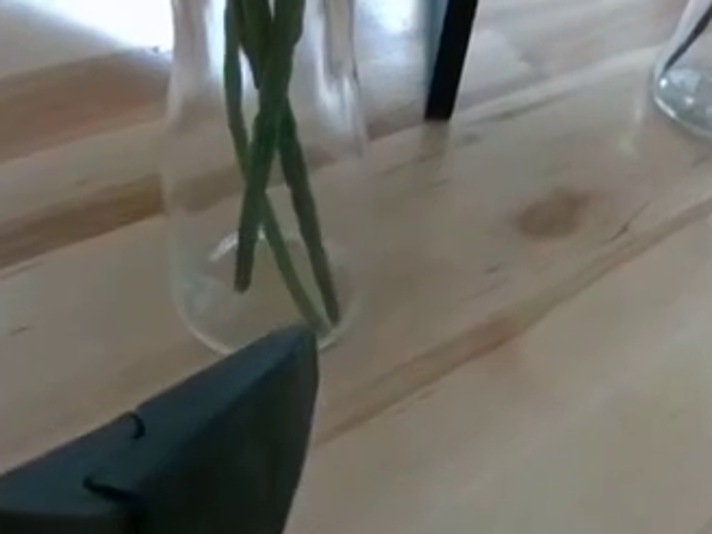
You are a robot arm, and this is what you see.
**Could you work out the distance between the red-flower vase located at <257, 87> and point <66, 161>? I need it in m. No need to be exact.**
Somewhere around 0.12 metres.

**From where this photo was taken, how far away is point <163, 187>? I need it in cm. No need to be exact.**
The camera is 25 centimetres from point <163, 187>.

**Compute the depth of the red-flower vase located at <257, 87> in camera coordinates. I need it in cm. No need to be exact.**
Around 16 centimetres.

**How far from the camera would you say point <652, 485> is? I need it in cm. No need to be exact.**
The depth is 20 centimetres.

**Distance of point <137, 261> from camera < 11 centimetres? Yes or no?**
No

